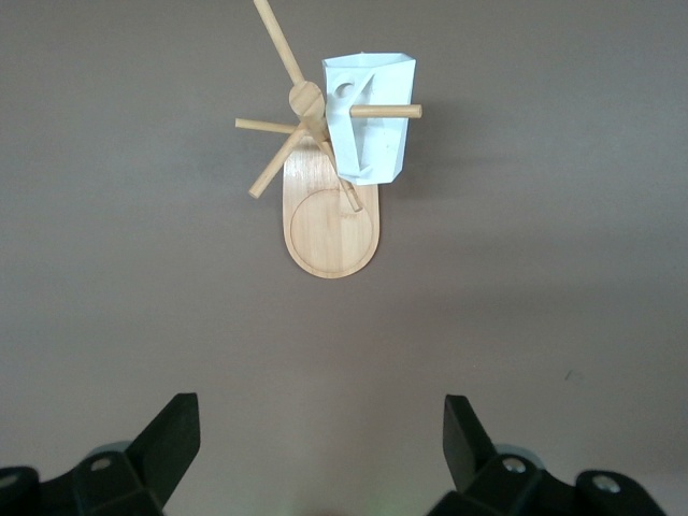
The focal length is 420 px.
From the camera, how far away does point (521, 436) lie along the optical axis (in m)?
0.65

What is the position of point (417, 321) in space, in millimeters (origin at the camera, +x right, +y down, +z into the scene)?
(105, 89, 625)

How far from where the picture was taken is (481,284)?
2.018 feet

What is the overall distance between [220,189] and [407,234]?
27.8 cm

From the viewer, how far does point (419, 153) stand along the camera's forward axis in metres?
0.59

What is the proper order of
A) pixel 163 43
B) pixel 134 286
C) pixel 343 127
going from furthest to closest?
pixel 134 286, pixel 163 43, pixel 343 127

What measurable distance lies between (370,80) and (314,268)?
1.064ft

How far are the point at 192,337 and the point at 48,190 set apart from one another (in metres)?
0.30

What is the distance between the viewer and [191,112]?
1.920 feet

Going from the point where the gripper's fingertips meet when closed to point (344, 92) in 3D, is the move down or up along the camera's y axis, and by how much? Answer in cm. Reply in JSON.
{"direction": "up", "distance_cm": 19.6}

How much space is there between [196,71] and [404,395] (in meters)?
0.56

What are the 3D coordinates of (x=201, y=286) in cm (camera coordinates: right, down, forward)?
(-21.9, 3.6, 62.3)

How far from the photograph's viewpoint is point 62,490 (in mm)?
101

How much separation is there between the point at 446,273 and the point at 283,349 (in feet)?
0.89

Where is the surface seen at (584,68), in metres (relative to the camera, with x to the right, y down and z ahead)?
(0.325, -0.267, 0.566)

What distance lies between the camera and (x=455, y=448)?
0.445ft

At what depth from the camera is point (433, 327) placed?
0.63 metres

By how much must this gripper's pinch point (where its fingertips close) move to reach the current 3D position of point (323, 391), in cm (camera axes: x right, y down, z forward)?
(-2.8, 13.8, 48.1)

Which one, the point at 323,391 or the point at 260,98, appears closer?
the point at 260,98

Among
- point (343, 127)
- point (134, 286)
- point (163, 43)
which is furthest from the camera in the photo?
point (134, 286)

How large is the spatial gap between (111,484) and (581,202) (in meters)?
0.65

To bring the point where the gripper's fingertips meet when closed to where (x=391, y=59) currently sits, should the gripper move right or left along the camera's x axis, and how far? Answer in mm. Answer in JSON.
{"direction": "right", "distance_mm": 46}

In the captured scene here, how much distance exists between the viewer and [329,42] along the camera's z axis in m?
0.57

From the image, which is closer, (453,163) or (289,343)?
(453,163)

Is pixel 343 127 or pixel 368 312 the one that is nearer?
pixel 343 127

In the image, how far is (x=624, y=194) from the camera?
591mm

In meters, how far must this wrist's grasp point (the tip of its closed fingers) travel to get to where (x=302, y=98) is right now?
0.25
